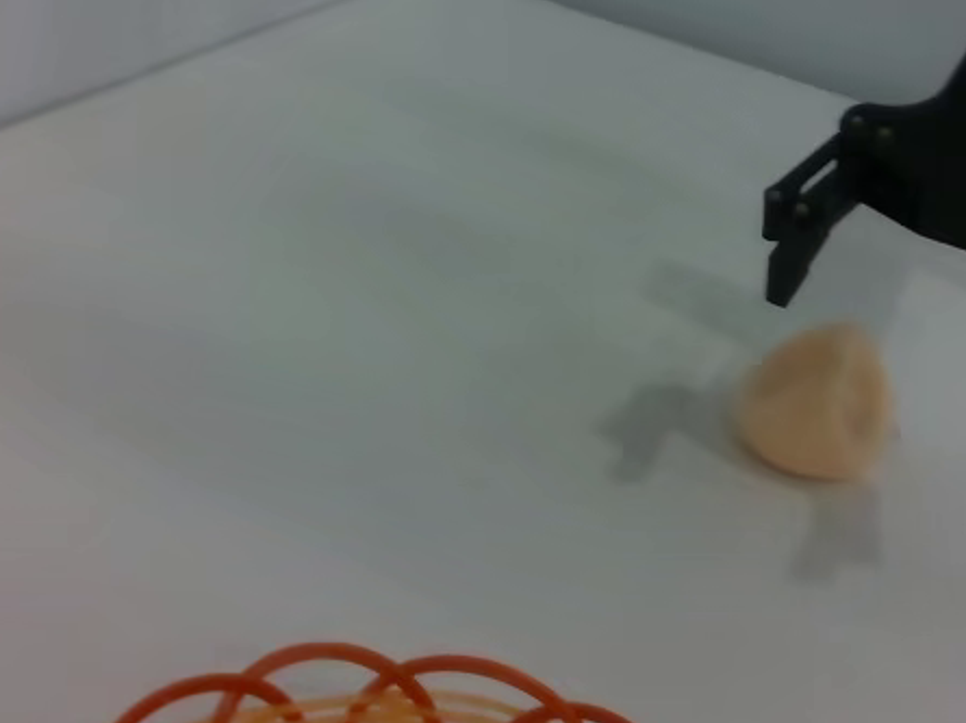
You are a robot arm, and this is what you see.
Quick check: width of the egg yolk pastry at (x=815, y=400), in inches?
2.0 in
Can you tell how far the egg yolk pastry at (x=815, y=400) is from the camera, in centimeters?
44.4 cm
